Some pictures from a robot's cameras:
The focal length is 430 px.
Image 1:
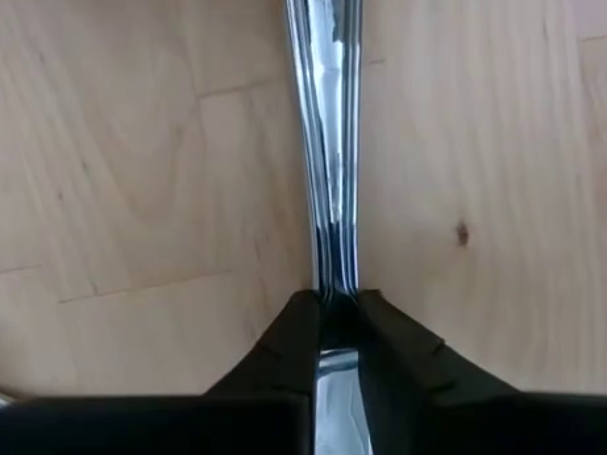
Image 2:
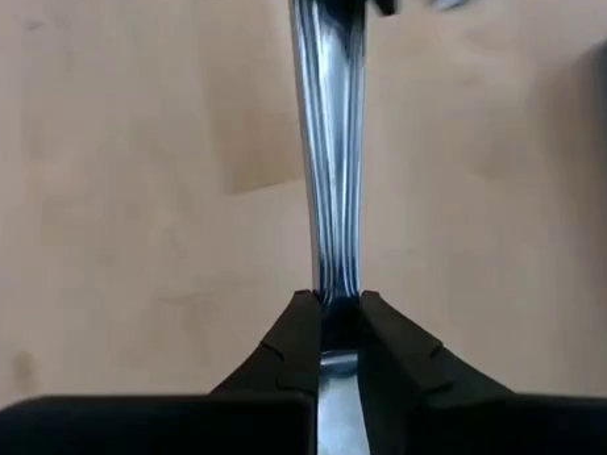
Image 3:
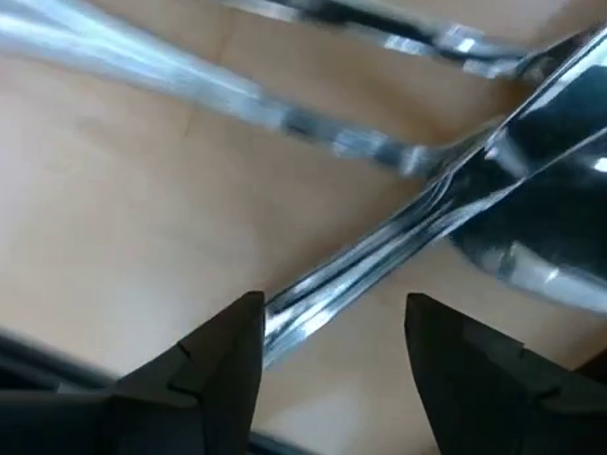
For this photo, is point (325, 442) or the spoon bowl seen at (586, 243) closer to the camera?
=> I'd say the spoon bowl seen at (586, 243).
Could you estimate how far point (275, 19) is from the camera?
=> Close to 82 mm.
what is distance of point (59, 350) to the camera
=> The camera is 132 mm from point (59, 350).
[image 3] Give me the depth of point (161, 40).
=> Around 84 mm.
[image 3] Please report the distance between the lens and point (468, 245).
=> Depth: 103 mm.
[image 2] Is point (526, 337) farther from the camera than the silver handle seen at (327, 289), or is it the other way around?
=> Point (526, 337) is further.
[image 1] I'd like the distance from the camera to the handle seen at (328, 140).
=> Roughly 101 mm.
